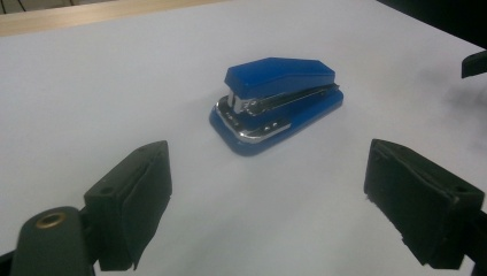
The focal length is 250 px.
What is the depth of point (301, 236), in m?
0.162
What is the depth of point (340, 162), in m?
0.207
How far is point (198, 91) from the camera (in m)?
0.240
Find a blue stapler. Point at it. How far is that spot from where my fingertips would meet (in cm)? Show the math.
Where the fingertips would meet: at (264, 154), depth ≈ 11.4 cm
Blue stapler: at (285, 92), depth ≈ 20.3 cm
Forward = object depth - fingertip depth = 20.3 - 11.4 = 8.9 cm
Right of the fingertips ≈ 2.4 cm
Down from the fingertips ≈ -4.4 cm
Straight-line distance = √(forward² + right² + down²) = √(8.9² + 2.4² + (-4.4)²) = 10.2 cm
